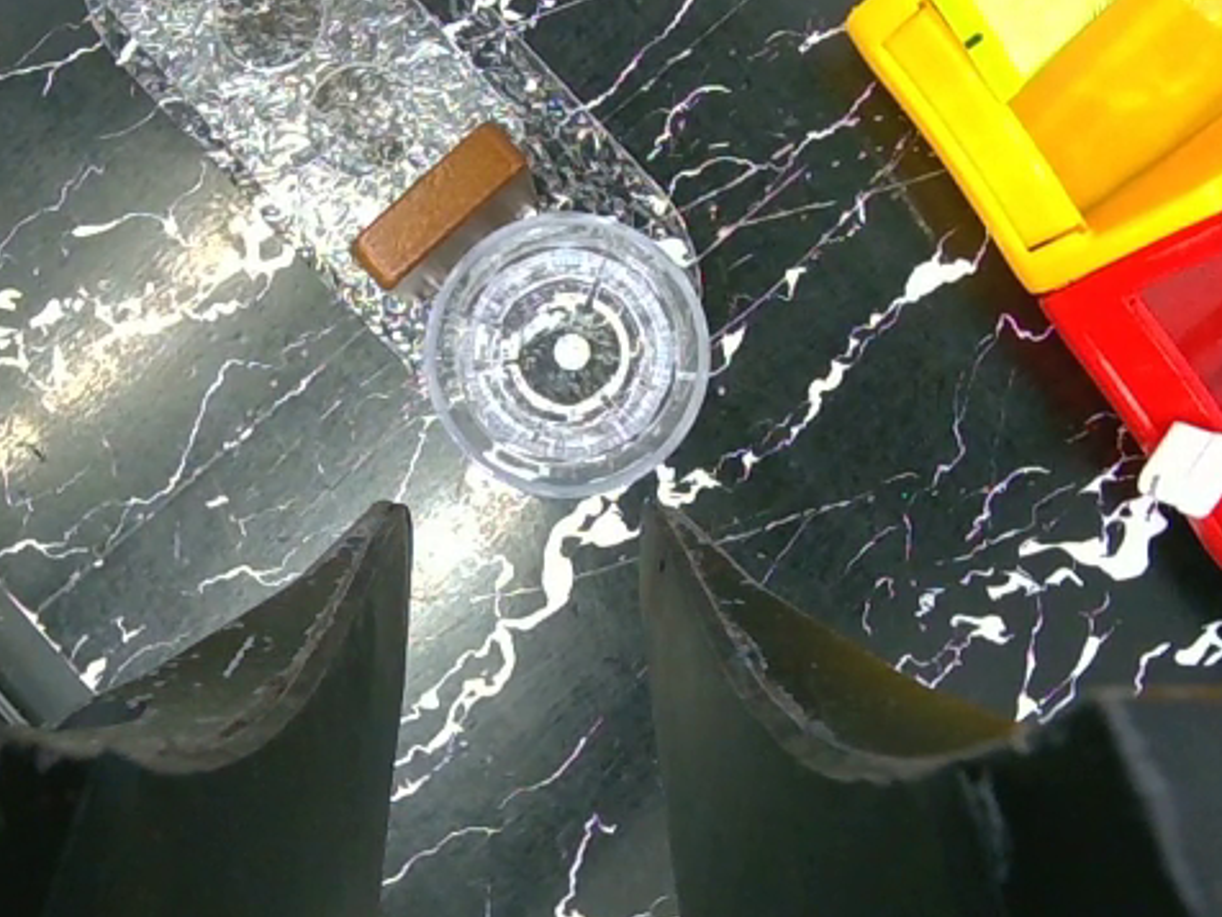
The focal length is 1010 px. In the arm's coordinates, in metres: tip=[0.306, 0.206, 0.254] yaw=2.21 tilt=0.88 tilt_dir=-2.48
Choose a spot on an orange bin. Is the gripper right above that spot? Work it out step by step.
Orange bin: pixel (1213, 75)
Where the gripper would land: (554, 470)
Gap right in the image ≈ 0.246 m
Gap up in the image ≈ 0.141 m
Image right, in the arm's axes = (cos(yaw), sin(yaw)) = (cos(2.21), sin(2.21)) = (-0.597, 0.803)
Image up, in the arm's axes = (-sin(yaw), cos(yaw)) = (-0.803, -0.597)
Move = gap right · image right + gap up · image up = 0.246 · (-0.597, 0.803) + 0.141 · (-0.803, -0.597) = (-0.260, 0.113) m
Target = tip + move = (0.306, 0.206) + (-0.260, 0.113) = (0.046, 0.319) m
Distance to move = √((-0.260)² + 0.113²) = 0.283 m
Lined up (within 0.02 m)? 0.283 ≥ 0.02, so no
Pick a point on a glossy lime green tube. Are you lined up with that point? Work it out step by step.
Glossy lime green tube: pixel (1020, 3)
Where the gripper would land: (554, 470)
Gap right in the image ≈ 0.155 m
Gap up in the image ≈ 0.151 m
Image right, in the arm's axes = (cos(yaw), sin(yaw)) = (cos(2.21), sin(2.21)) = (-0.597, 0.803)
Image up, in the arm's axes = (-sin(yaw), cos(yaw)) = (-0.803, -0.597)
Move = gap right · image right + gap up · image up = 0.155 · (-0.597, 0.803) + 0.151 · (-0.803, -0.597) = (-0.214, 0.034) m
Target = tip + move = (0.306, 0.206) + (-0.214, 0.034) = (0.092, 0.240) m
Distance to move = √((-0.214)² + 0.034²) = 0.217 m
Lined up (within 0.02 m)? 0.217 ≥ 0.02, so no
